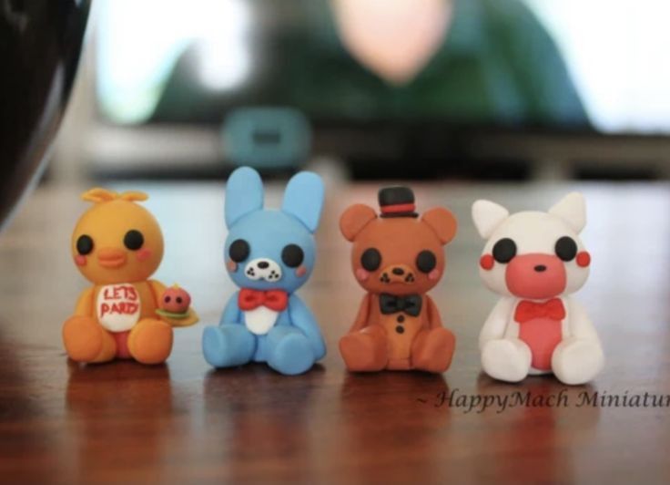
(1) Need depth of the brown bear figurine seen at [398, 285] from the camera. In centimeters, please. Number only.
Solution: 27.4
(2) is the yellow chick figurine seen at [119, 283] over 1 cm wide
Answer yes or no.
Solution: Yes
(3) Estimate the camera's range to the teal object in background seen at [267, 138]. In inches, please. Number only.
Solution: 49.0
